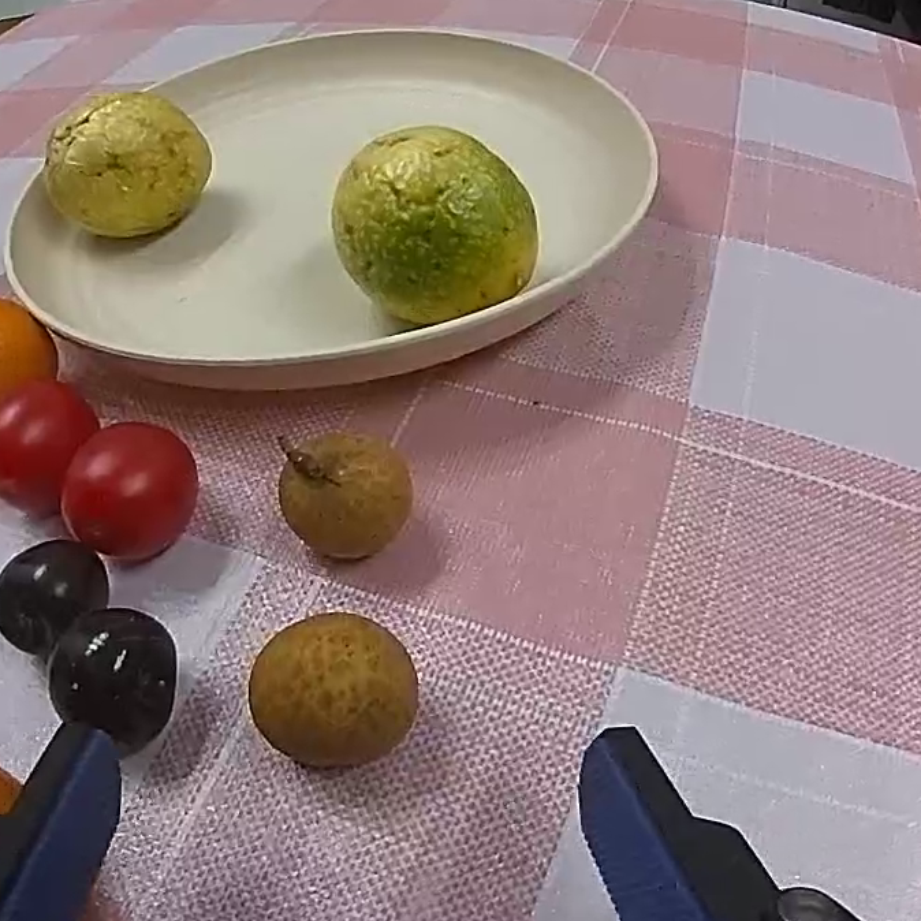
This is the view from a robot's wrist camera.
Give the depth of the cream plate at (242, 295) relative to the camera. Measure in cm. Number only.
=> 22.6
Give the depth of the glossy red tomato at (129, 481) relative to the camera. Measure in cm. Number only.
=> 16.5
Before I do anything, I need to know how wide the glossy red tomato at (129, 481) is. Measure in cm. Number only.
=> 2.7
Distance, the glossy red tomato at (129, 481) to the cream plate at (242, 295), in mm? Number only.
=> 84
